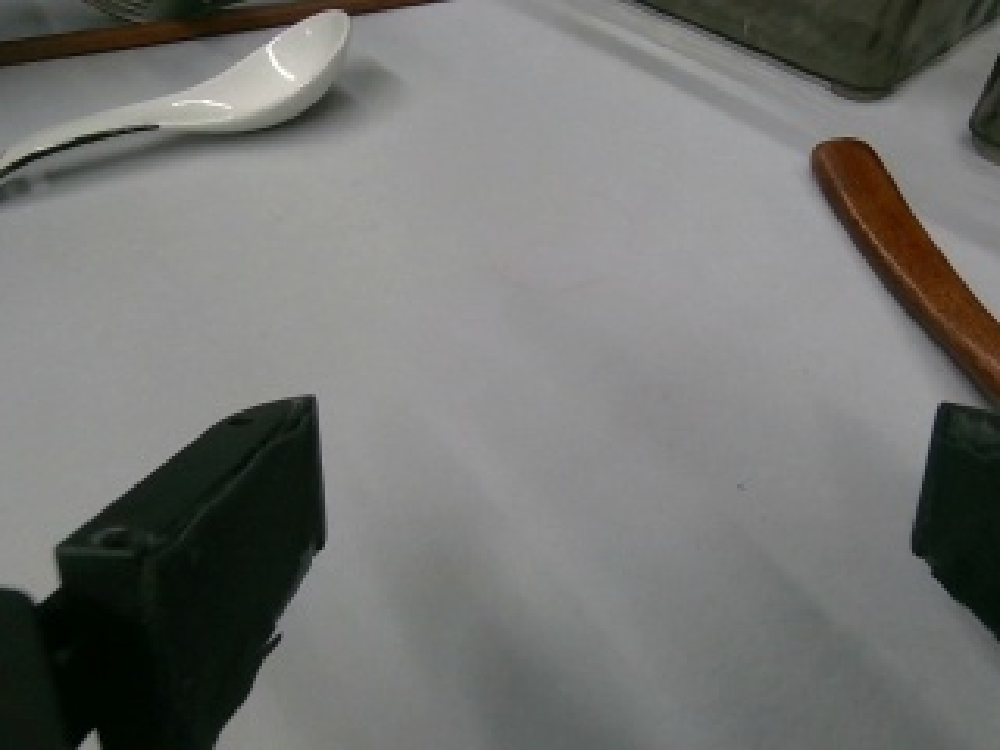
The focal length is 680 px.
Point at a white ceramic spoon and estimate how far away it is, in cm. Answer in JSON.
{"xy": [204, 104], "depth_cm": 21.7}
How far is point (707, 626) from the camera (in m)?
0.116
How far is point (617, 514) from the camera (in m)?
0.130
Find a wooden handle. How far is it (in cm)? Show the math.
Position in the image: (932, 282)
Opposite edges: (930, 332), (974, 297)
Span in the image = sqrt((974 - 930)**2 + (332 - 297)**2) = 56 px
Physical span ~ 1.2 cm
Depth = focal length * physical span / span in the image = 680 * 1.2 / 56 = 14.6 cm
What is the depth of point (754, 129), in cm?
19.6
